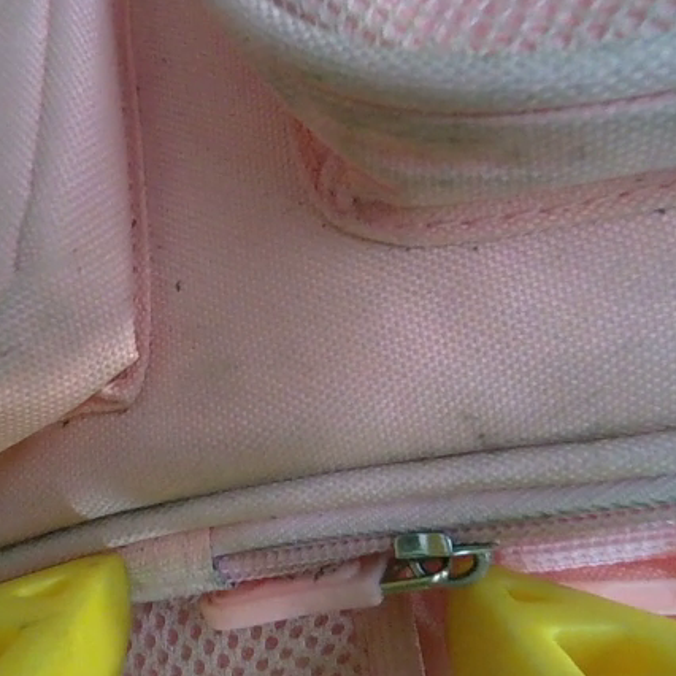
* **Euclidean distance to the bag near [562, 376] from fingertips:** 5.0 centimeters
